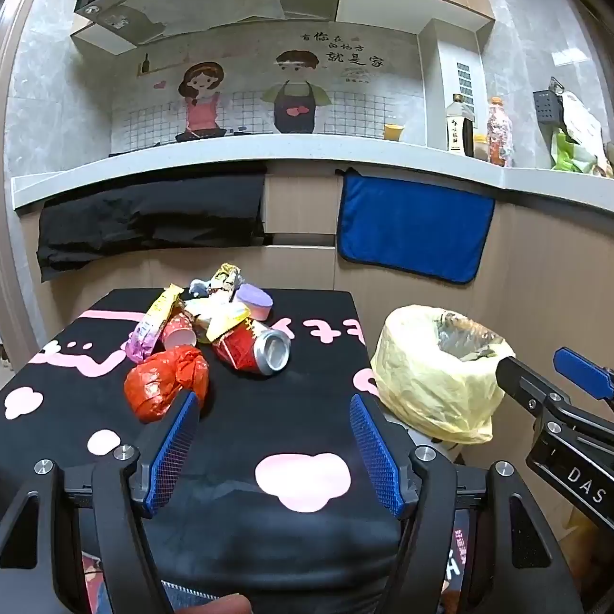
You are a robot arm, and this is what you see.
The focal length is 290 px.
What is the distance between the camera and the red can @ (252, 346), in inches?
approx. 14.2 inches
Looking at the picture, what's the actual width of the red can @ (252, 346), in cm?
approx. 9.2 centimetres
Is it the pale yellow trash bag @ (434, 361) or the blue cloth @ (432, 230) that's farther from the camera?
the blue cloth
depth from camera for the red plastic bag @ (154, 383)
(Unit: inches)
approx. 11.2 inches
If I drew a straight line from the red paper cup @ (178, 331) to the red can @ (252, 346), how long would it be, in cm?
approx. 11.5 centimetres
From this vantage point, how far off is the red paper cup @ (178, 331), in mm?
approx. 396 millimetres
